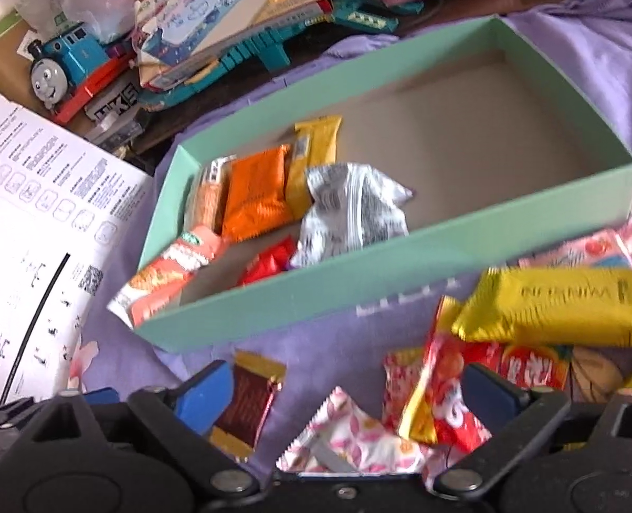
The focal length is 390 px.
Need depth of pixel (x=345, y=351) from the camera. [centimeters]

about 25.8 centimeters

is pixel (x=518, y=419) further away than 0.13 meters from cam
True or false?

false

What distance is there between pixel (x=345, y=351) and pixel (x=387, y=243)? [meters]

about 0.083 meters

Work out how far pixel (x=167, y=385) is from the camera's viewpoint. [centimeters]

about 31.2 centimeters

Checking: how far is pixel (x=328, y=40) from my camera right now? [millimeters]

about 529 millimeters

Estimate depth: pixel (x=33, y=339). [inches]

about 18.3 inches

